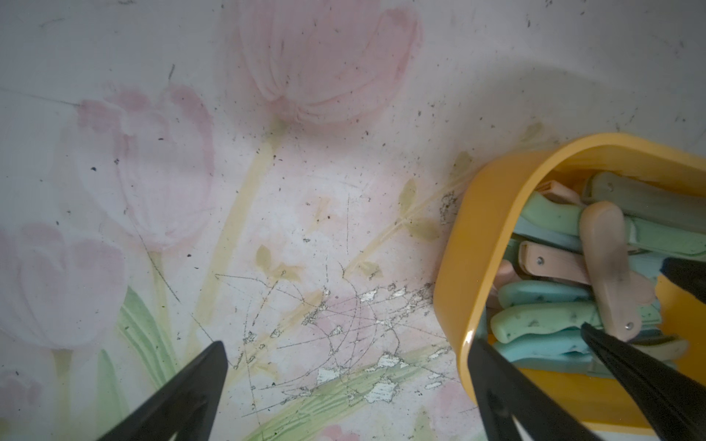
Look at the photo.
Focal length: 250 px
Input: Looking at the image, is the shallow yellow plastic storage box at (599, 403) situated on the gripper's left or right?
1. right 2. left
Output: 1. right
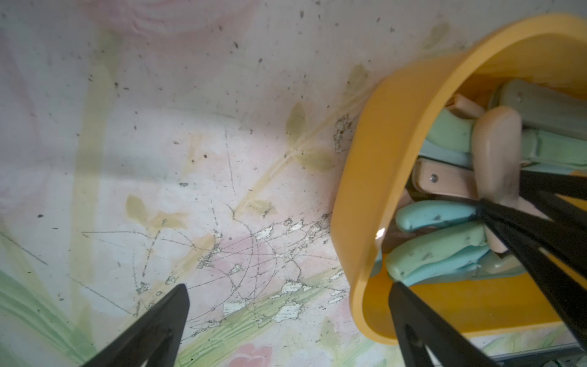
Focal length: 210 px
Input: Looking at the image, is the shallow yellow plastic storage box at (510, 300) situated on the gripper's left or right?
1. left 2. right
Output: 2. right
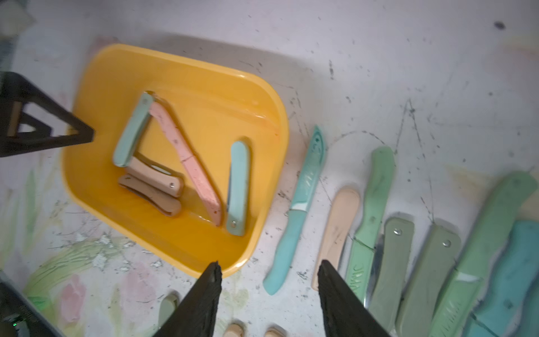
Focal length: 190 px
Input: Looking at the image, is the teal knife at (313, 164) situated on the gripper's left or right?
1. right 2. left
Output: 1. right
